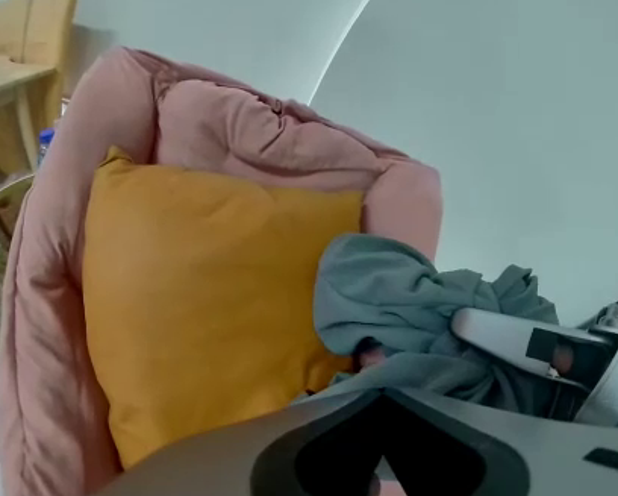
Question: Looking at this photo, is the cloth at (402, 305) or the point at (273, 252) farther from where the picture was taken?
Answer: the point at (273, 252)

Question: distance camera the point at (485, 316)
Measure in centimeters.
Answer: 11.6 centimeters

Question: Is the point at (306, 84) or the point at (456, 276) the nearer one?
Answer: the point at (456, 276)

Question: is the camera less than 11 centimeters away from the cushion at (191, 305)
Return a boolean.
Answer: false

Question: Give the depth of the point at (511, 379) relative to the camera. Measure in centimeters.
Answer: 9.9 centimeters

